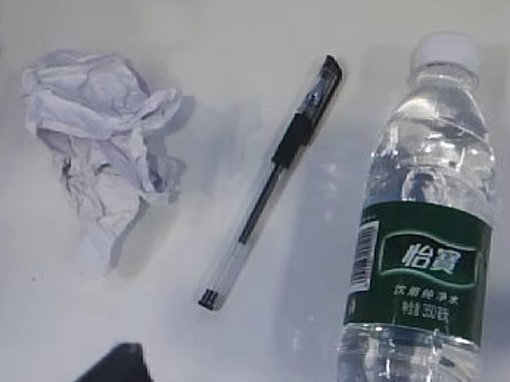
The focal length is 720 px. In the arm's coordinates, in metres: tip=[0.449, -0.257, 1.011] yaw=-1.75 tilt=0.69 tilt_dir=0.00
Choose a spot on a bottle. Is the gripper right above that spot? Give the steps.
Bottle: at (409, 347)
Where the gripper would land: (391, 381)
Offset right in the picture ≈ 0.008 m
Offset up in the picture ≈ 0.013 m
Picture right, in the arm's axes = (cos(yaw), sin(yaw)) = (cos(-1.75), sin(-1.75)) = (-0.178, -0.984)
Picture up, in the arm's axes = (-sin(yaw), cos(yaw)) = (0.984, -0.178)
Move = offset right × picture right + offset up × picture up = 0.008 × (-0.178, -0.984) + 0.013 × (0.984, -0.178) = (0.011, -0.010) m
Goal = tip + move = (0.449, -0.257) + (0.011, -0.010) = (0.460, -0.267) m
Distance to move = √(0.011² + (-0.010)²) = 0.015 m
Lined up (within 0.02 m)? 0.015 < 0.02, so yes
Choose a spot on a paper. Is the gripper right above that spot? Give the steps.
Paper: at (92, 108)
Where the gripper would land: (391, 381)
Offset right in the picture ≈ -0.145 m
Offset up in the picture ≈ 0.133 m
Picture right, in the arm's axes = (cos(yaw), sin(yaw)) = (cos(-1.75), sin(-1.75)) = (-0.178, -0.984)
Picture up, in the arm's axes = (-sin(yaw), cos(yaw)) = (0.984, -0.178)
Move = offset right × picture right + offset up × picture up = -0.145 × (-0.178, -0.984) + 0.133 × (0.984, -0.178) = (0.157, 0.119) m
Goal = tip + move = (0.449, -0.257) + (0.157, 0.119) = (0.606, -0.138) m
Distance to move = √(0.157² + 0.119²) = 0.197 m
Lined up (within 0.02 m)? 0.197 ≥ 0.02, so no
